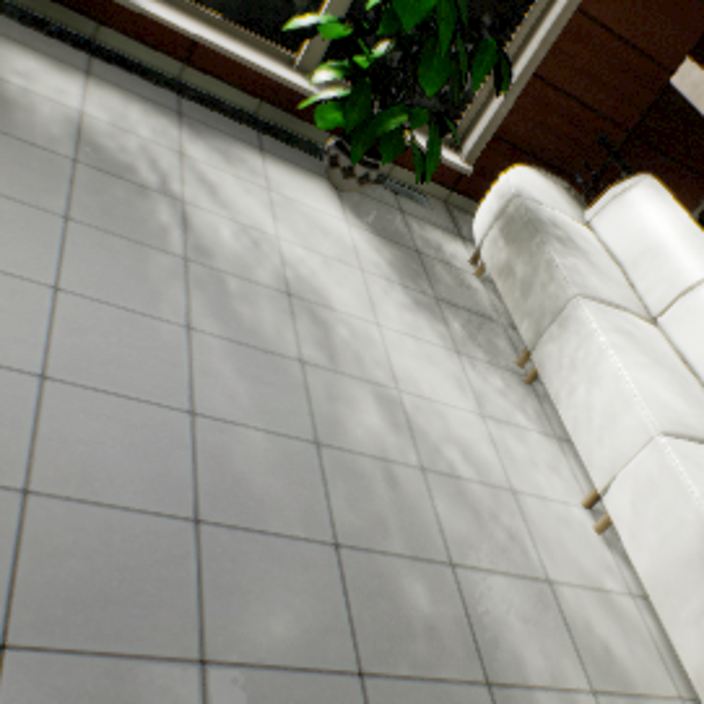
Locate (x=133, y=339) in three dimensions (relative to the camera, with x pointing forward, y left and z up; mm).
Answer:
(3282, 788, 43)

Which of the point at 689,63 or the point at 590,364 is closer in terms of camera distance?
the point at 590,364

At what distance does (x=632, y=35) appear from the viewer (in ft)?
18.3

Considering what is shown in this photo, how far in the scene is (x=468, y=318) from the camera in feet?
16.0

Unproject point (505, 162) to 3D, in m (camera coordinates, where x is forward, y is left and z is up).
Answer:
(6.07, -1.16, 1.39)

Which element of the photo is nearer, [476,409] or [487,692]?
[487,692]

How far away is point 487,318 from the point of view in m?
5.02

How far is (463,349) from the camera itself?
179 inches

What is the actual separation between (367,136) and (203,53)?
1233mm

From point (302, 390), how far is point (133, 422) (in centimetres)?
80

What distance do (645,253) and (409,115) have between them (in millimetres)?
1624

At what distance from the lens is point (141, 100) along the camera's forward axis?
16.0ft

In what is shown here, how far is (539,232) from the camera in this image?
4857mm

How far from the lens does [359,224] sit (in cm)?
511

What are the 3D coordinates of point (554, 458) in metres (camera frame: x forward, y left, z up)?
(4.14, -1.06, -0.55)

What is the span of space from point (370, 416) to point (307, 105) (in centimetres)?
239

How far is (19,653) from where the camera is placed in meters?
2.16

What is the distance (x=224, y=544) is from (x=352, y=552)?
48cm

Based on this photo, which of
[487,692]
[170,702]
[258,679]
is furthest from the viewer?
[487,692]

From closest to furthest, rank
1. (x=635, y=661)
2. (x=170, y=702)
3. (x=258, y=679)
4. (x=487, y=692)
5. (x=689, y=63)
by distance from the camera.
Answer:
(x=170, y=702) < (x=258, y=679) < (x=487, y=692) < (x=635, y=661) < (x=689, y=63)

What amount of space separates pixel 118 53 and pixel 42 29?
42cm

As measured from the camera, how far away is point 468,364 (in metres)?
4.44

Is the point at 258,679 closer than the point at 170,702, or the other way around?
the point at 170,702
